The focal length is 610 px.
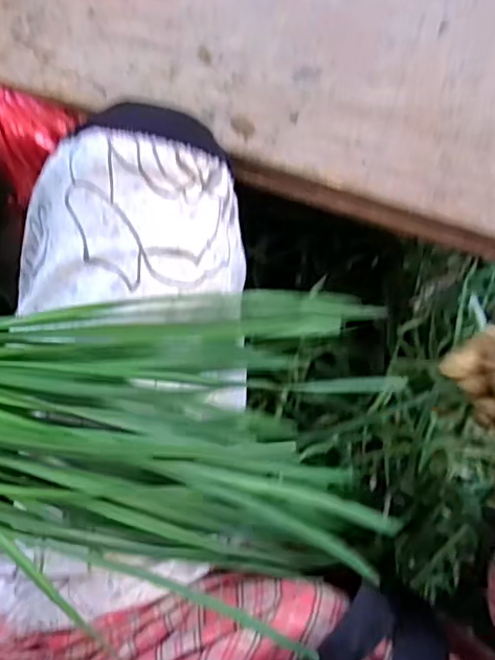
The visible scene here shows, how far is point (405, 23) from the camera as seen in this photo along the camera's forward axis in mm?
436

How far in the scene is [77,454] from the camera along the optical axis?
301 millimetres

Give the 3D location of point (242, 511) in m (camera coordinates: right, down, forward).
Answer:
(-0.004, 0.099, 0.327)

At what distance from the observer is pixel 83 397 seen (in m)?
0.33

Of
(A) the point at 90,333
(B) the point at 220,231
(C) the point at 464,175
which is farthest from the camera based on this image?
(C) the point at 464,175

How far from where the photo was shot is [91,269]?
339 millimetres

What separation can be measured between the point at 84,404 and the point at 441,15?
352 millimetres

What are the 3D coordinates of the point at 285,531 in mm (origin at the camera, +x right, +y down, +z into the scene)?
(20, 111, 335)

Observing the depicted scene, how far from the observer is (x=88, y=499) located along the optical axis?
307 mm

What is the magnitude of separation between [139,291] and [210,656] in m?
0.20

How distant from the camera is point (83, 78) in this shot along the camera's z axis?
0.43 m

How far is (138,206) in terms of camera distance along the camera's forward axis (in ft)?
1.10

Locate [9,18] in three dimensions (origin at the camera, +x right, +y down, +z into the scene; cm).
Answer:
(-17.3, -22.6, 43.8)

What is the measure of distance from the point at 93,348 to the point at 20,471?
2.98 inches

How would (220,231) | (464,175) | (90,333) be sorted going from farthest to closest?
1. (464,175)
2. (220,231)
3. (90,333)

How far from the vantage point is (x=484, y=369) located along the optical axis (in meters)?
0.36

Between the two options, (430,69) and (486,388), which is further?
(430,69)

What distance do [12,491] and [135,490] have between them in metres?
0.06

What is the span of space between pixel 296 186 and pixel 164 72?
0.397ft

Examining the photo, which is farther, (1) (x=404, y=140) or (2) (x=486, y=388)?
(1) (x=404, y=140)

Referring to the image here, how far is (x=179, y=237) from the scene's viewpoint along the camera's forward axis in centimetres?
34.1

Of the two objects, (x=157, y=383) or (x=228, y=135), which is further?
(x=228, y=135)

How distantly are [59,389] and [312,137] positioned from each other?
0.23 metres
